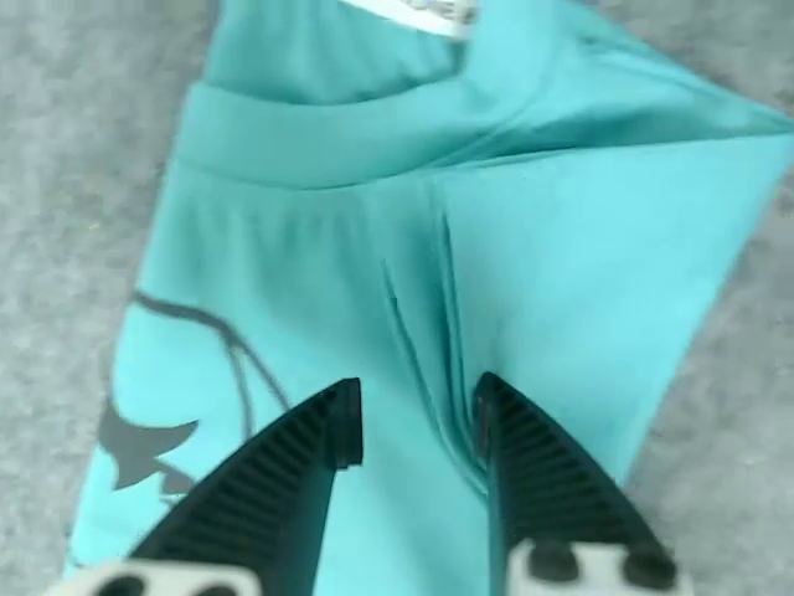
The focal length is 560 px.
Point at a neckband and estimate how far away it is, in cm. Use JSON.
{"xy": [361, 129], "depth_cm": 13.3}
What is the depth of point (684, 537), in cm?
15.3
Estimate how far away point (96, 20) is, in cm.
15.2
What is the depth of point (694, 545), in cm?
15.3
